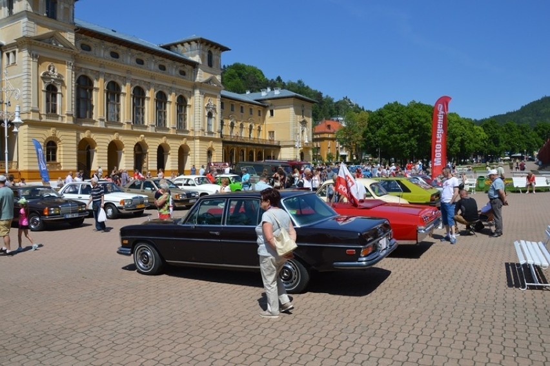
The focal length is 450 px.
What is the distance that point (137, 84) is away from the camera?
46.3 meters

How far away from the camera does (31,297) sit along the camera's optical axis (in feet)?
23.5

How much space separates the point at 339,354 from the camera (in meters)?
4.73

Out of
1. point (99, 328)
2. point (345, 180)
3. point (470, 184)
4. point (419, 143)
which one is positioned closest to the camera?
point (99, 328)

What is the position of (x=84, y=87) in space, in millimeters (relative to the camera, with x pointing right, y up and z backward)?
(-17705, 8868, -41594)

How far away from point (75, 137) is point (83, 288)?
35.9 meters

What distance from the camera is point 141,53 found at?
152 feet

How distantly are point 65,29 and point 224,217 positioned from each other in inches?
1484

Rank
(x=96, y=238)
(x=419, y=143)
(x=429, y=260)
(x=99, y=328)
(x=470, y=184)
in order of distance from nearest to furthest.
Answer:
(x=99, y=328) → (x=429, y=260) → (x=96, y=238) → (x=470, y=184) → (x=419, y=143)

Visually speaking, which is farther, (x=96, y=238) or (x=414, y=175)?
(x=414, y=175)

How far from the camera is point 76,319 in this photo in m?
6.09

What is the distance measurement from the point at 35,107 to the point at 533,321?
38949mm

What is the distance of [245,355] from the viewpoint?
15.7 feet

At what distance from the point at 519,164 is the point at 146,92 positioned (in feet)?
169

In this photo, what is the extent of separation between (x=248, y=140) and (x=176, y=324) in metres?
64.3

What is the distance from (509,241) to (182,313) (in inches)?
359

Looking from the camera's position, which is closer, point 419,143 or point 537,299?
point 537,299

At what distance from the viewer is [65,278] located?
841cm

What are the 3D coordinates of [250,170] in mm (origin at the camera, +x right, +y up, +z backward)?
(-2007, 990, -36188)

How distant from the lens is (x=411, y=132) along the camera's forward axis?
7225cm

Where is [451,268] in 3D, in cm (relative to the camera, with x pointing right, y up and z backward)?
(342, -165, -867)

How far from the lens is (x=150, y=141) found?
48344mm
